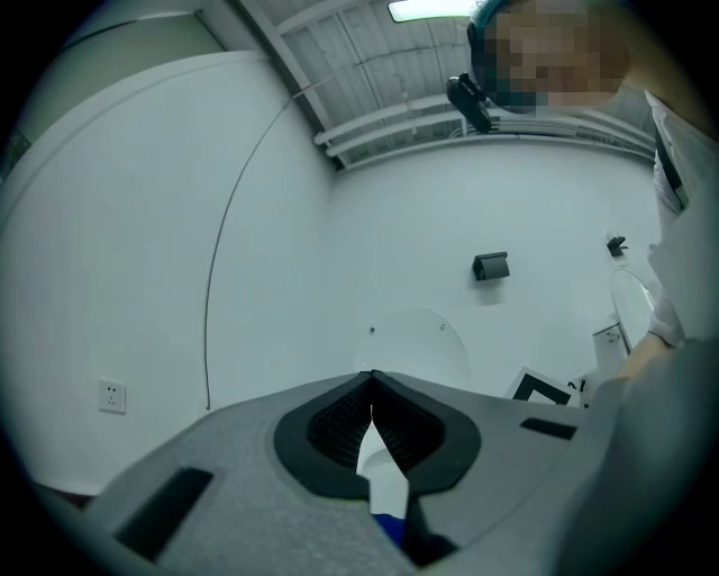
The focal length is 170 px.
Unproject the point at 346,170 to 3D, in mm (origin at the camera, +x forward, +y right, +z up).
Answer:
(1764, -193, 1380)

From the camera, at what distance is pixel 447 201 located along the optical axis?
1082 millimetres

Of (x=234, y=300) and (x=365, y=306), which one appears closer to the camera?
(x=234, y=300)

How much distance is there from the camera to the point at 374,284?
103.5 cm

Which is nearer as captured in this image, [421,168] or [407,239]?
[407,239]

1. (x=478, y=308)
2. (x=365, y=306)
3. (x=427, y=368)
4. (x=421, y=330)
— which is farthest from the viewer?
(x=365, y=306)

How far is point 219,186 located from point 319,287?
843 mm

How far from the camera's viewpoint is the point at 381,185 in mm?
1407

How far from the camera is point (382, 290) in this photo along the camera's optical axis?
99.9 centimetres

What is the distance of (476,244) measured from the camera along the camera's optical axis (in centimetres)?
89.1

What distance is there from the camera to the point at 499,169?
1.03 metres

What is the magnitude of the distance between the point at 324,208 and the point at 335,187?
43.4 centimetres

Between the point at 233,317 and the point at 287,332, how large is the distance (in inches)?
12.77

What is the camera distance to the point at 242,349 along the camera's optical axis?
61.2 centimetres

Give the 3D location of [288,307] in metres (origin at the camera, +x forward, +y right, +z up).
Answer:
(0.911, -0.423, -0.115)

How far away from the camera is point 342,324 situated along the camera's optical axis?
100.8cm

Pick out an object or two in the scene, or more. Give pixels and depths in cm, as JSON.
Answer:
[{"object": "raised lid", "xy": [415, 344], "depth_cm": 55.1}]

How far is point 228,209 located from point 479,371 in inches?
53.67
